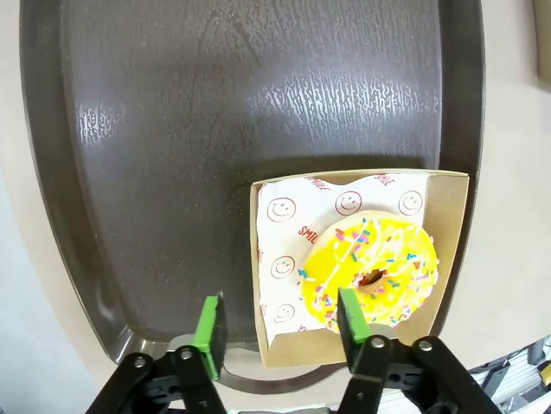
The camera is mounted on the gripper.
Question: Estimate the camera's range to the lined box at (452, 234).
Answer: 18.6 centimetres

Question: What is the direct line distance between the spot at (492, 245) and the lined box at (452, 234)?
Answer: 8.7 centimetres

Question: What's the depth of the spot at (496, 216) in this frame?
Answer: 21.9 centimetres

